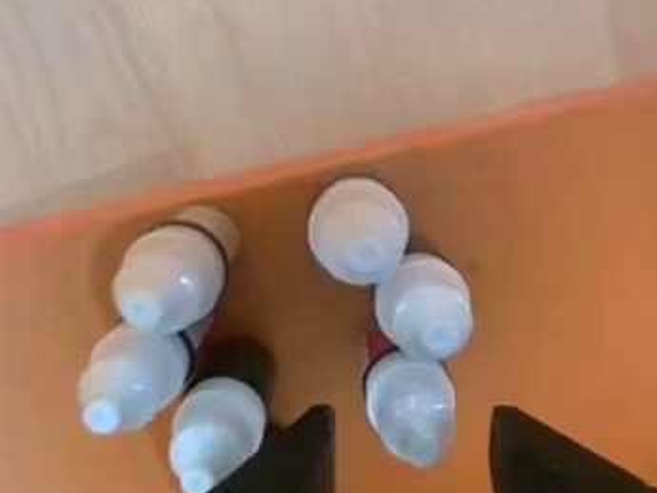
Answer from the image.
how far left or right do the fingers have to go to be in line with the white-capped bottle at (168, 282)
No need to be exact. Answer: 4 cm left
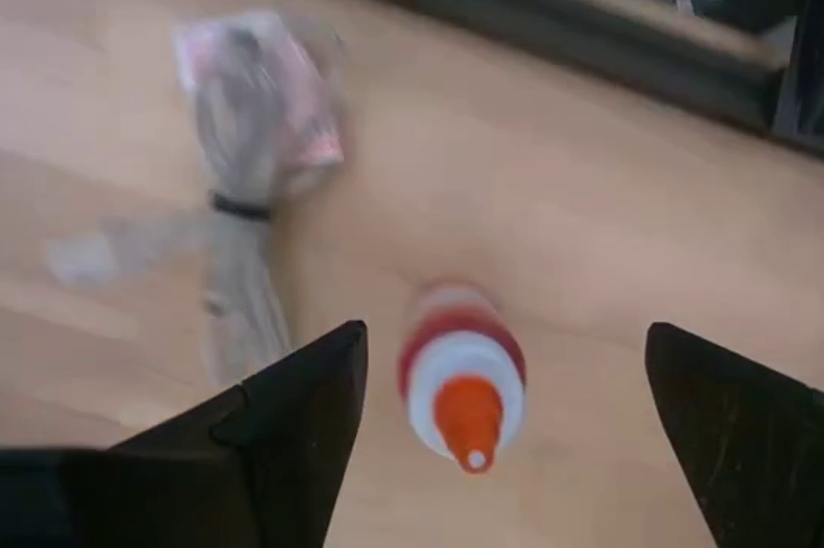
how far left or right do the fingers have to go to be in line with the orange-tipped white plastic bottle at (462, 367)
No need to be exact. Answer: 1 cm left
